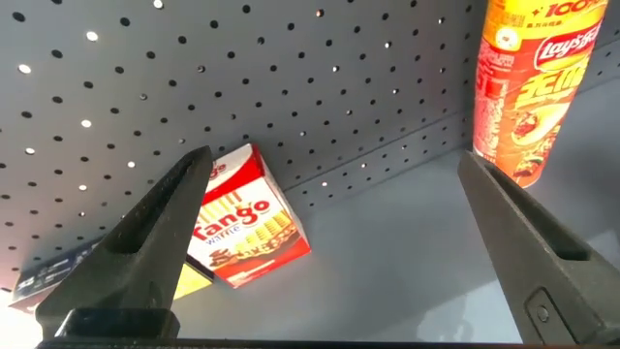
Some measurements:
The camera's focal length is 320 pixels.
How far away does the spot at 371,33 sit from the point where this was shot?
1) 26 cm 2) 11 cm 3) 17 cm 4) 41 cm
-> 1
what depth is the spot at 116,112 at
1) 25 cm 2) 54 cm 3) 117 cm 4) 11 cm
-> 1
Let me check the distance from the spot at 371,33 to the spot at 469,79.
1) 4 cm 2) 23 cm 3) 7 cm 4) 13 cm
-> 4
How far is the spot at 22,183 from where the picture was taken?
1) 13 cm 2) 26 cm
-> 2
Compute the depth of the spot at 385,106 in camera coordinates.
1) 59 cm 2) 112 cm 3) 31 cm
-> 3
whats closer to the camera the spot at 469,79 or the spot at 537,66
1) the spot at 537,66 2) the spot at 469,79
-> 1
